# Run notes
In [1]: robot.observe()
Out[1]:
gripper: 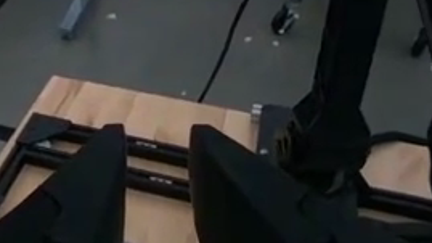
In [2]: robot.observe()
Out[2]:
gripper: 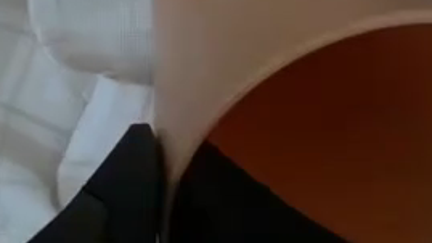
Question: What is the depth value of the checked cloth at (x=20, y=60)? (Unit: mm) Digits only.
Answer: 225

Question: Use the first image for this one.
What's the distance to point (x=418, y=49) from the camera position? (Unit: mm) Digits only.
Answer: 2616

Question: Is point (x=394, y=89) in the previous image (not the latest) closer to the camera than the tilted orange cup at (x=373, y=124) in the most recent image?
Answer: no

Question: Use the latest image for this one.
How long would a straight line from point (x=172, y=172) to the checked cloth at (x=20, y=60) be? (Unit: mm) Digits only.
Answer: 165

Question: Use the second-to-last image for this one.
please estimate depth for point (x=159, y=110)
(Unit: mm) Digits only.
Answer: 801

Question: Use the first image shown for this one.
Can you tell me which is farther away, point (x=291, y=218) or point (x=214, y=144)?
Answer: point (x=214, y=144)

